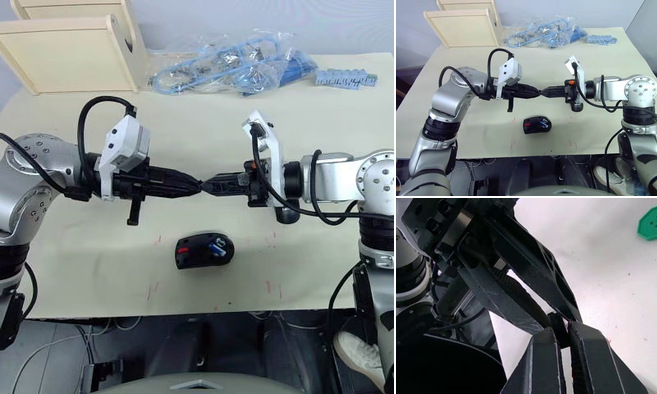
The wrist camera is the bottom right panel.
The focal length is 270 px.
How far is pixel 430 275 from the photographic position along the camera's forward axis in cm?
30.0

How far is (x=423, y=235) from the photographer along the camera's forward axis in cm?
12.9

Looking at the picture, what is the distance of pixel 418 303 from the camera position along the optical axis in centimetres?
30.5

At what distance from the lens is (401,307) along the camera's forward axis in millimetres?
299

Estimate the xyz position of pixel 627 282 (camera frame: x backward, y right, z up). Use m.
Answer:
(-0.290, 0.109, 0.015)

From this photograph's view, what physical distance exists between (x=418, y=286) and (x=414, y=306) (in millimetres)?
32

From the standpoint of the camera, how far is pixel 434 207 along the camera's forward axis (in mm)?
127

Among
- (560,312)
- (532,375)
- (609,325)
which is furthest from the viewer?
(609,325)

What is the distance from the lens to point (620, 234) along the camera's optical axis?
334 mm

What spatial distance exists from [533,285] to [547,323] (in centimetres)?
1.8

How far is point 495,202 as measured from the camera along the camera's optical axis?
12.8 cm

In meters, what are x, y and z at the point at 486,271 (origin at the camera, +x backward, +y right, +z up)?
(-0.133, -0.019, 0.012)

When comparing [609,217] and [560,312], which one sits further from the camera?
[609,217]

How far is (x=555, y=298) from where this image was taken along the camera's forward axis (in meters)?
0.109

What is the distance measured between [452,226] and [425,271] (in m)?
0.175

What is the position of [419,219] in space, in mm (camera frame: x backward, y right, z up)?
(-131, -51, 36)

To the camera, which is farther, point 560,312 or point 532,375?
point 560,312

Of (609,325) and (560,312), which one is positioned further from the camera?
(609,325)

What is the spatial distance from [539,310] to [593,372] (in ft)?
0.206

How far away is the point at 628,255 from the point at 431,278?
224mm

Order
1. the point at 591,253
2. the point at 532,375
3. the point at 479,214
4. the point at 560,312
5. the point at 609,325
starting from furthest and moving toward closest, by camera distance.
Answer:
the point at 591,253, the point at 609,325, the point at 479,214, the point at 560,312, the point at 532,375

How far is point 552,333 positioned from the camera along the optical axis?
0.085 m

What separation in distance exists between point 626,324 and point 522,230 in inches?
7.01
